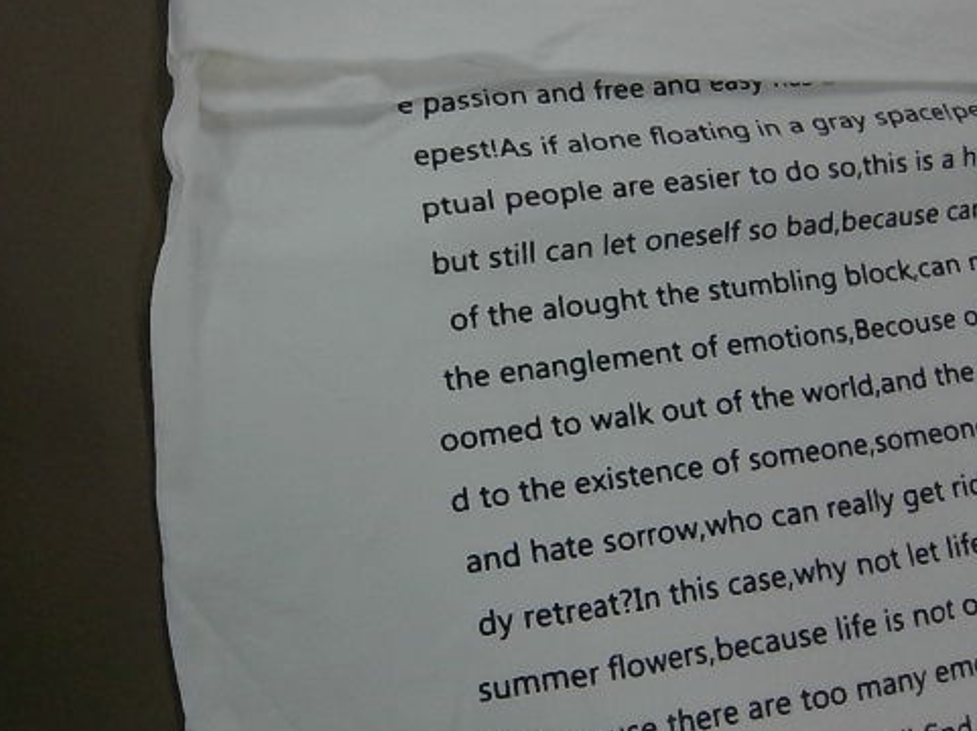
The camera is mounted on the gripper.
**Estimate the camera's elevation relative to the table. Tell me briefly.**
It's 355 millimetres up.

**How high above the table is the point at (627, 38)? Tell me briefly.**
Its height is 0 millimetres.

